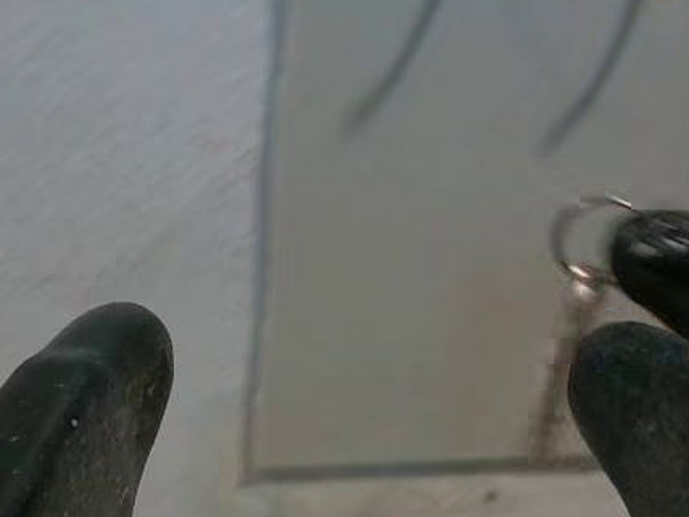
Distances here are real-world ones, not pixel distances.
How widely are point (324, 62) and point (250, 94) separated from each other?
0.073ft

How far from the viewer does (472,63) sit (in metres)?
0.190

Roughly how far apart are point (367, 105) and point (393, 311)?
0.064 m

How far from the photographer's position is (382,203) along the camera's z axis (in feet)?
0.648

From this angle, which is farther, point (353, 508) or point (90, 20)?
point (353, 508)

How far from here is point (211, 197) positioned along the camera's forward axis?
18.9cm

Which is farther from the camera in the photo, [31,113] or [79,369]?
[31,113]

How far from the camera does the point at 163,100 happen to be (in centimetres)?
18.0

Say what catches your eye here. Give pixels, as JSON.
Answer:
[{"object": "key ring", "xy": [581, 232]}]

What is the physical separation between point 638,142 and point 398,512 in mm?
150

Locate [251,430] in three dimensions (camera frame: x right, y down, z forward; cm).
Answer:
(-3.0, 5.7, 21.2)

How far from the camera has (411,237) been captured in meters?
0.202

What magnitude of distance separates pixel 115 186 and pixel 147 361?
107 millimetres

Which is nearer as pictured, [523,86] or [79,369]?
[79,369]

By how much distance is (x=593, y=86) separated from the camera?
0.198 metres

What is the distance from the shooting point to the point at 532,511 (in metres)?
0.247

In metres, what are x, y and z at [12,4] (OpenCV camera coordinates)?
(-0.084, -0.064, 0.166)

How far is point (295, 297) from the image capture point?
7.92 inches
